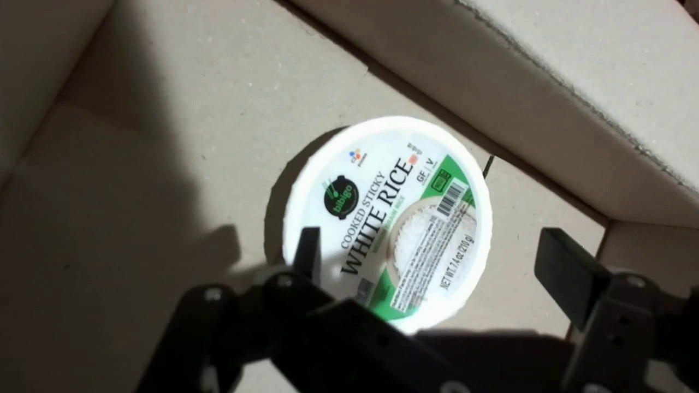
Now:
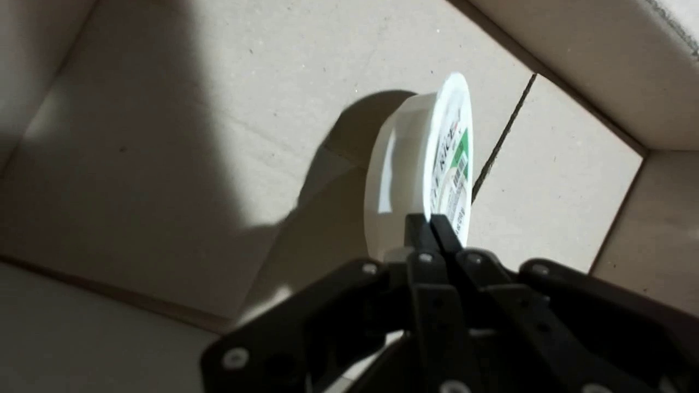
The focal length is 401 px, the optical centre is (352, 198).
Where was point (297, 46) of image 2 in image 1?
[253, 149]
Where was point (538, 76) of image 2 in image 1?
[495, 158]
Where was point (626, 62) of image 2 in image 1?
[576, 150]
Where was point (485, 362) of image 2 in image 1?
on the gripper
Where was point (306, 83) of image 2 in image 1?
[262, 184]
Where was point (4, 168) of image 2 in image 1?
out of view
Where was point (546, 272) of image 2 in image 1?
on the gripper
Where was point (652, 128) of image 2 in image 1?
[610, 203]
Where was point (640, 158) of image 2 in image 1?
[603, 228]
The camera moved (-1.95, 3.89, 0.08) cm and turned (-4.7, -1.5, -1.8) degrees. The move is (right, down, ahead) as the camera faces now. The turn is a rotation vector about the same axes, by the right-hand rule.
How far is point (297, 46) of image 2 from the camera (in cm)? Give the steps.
Same point in image 1: (253, 149)
Lens distortion: small
Without the rotation = (253, 149) rotated by (4.7, 1.5, 1.8) degrees = (265, 113)
Shift in y = 113 - 46 = 67 px
Pixels from centre = 113 - 198 = -85 px
Depth = (focal length × move down - pixels from centre × move ahead) / shift = (401 × 3.89 - (-85) × 0.08) / 67 = (1559.89 - (-6.8)) / 67 = 1566.69 / 67 = 23.4 cm
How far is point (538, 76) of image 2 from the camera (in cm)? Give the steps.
Same point in image 1: (495, 158)
Lens distortion: small
Without the rotation = (495, 158) rotated by (4.7, 1.5, 1.8) degrees = (510, 129)
Shift in y = 129 - 76 = 53 px
Pixels from centre = 129 - 198 = -69 px
Depth = (focal length × move down - pixels from centre × move ahead) / shift = (401 × 3.89 - (-69) × 0.08) / 53 = (1559.89 - (-5.52)) / 53 = 1565.41 / 53 = 29.5 cm
